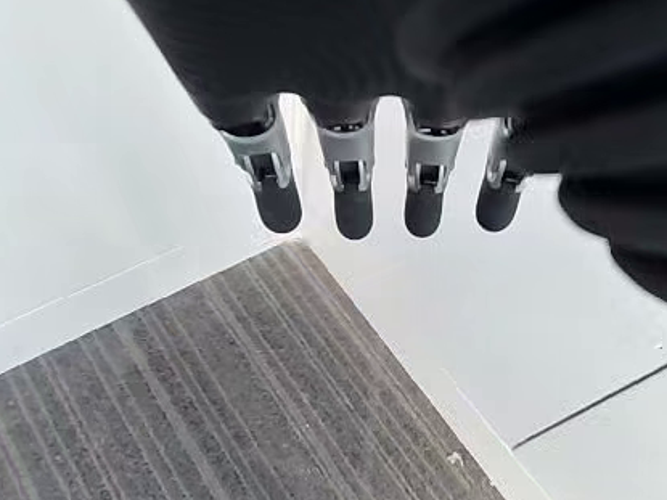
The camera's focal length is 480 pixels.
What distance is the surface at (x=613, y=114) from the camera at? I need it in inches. Depth: 2.3 inches.
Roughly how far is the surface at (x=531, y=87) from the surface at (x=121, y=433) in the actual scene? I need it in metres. Estimated: 0.657 metres.
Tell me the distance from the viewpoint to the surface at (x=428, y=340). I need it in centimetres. Roughly 56.8 centimetres from the viewpoint.
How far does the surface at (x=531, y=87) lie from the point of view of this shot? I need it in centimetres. 6.5 centimetres.
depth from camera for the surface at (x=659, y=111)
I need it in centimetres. The camera is 5.4 centimetres from the surface at (x=659, y=111).
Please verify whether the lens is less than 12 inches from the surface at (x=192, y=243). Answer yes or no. no
